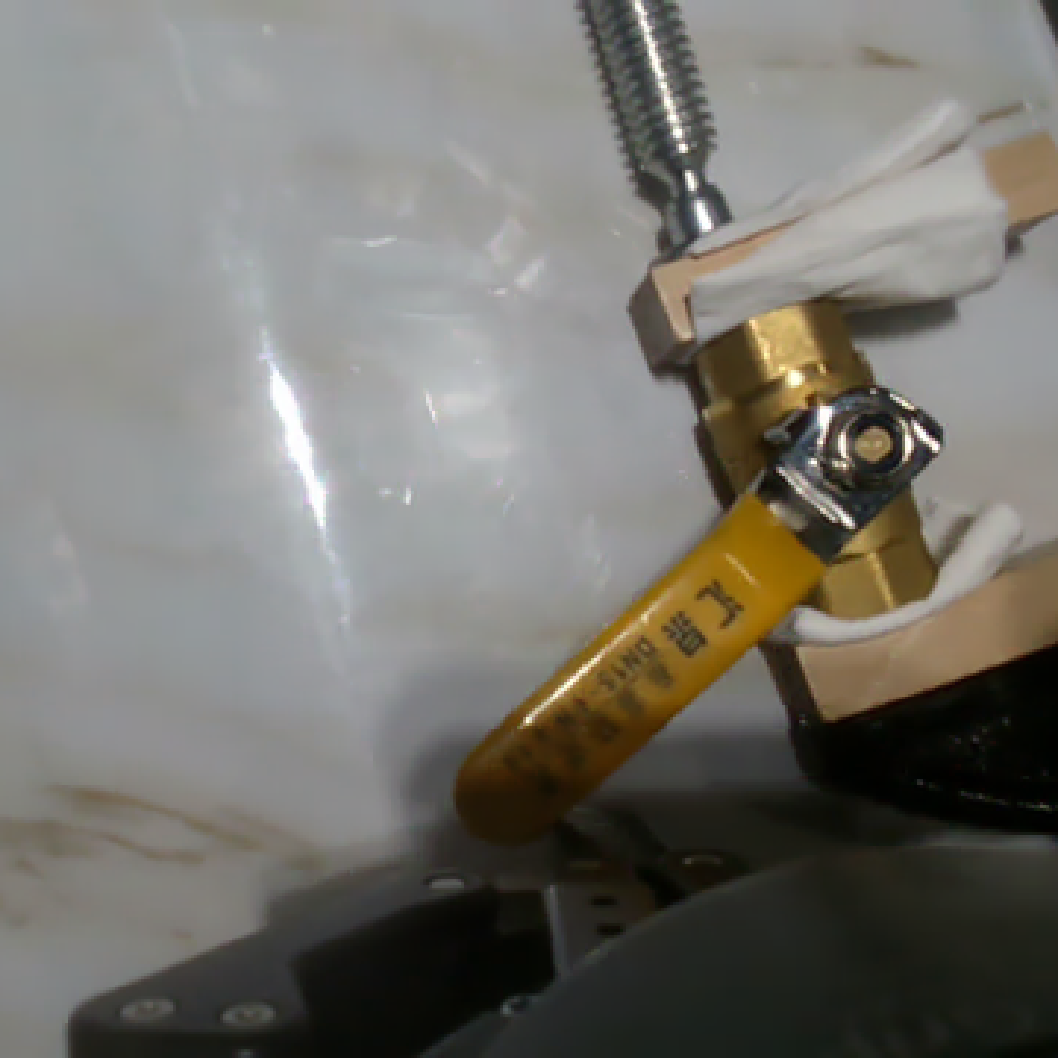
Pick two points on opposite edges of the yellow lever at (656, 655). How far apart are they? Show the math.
Physical size ≈ 9.9 cm
Edges: (486, 836), (900, 398)
Apparent size = sqrt((900 - 486)^2 + (836 - 398)^2) = 603 px
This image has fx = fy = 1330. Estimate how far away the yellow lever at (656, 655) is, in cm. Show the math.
Depth = focal length * physical size / apparent size = 1330 * 9.9 / 603 = 21.8 cm
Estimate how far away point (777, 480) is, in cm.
22.8
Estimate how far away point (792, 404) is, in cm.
23.4
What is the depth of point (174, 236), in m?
0.270
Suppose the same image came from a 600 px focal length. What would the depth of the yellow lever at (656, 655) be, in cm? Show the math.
Depth = focal length * physical size / apparent size = 600 * 9.9 / 603 = 9.9 cm
